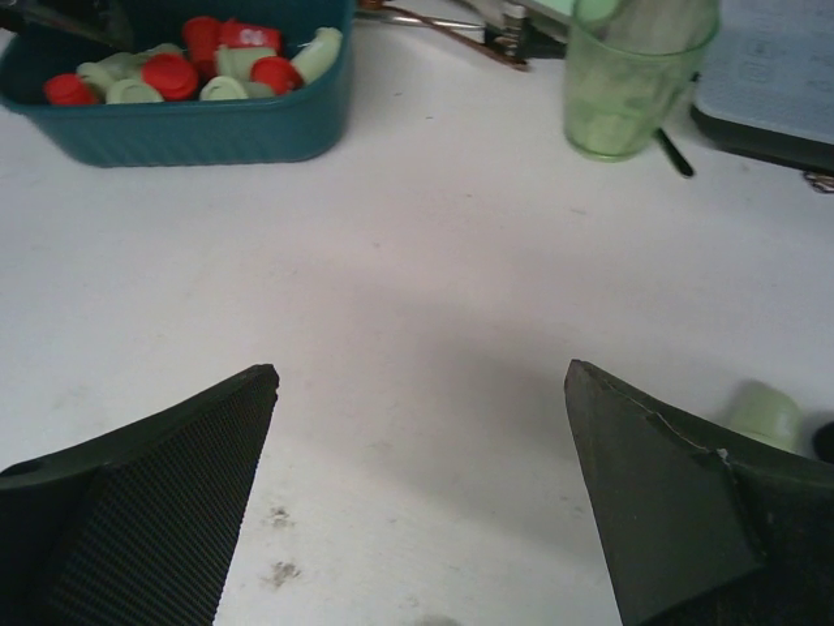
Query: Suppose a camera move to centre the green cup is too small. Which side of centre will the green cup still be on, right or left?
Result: right
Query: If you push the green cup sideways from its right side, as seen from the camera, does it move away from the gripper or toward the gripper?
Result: toward the gripper
